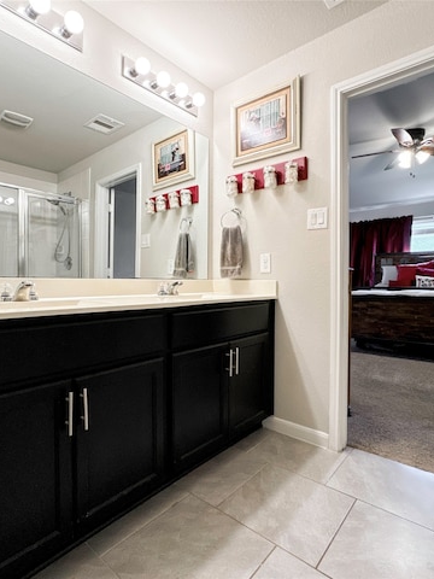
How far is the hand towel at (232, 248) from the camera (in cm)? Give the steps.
Edge pixels: (232, 226), (232, 278)
True size ≈ 33.3 cm
Apparent size = 278 - 226 = 52 px
Focal length ≈ 330 px
Depth = focal length * true size / apparent size = 330 * 33.3 / 52 = 211.3 cm
